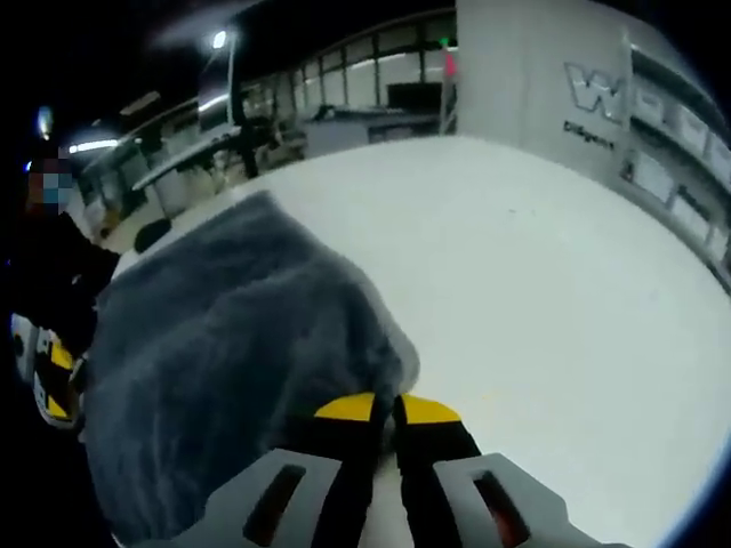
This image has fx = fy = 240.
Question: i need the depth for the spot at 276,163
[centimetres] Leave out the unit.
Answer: 288.3

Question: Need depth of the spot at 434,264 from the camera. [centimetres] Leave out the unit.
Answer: 20.3

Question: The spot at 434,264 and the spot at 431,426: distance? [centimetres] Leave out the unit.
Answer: 14.7

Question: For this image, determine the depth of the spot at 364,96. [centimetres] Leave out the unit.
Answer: 327.7

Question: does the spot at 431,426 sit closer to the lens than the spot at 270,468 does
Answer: No

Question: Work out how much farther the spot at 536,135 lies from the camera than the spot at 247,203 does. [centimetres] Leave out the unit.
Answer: 135.5

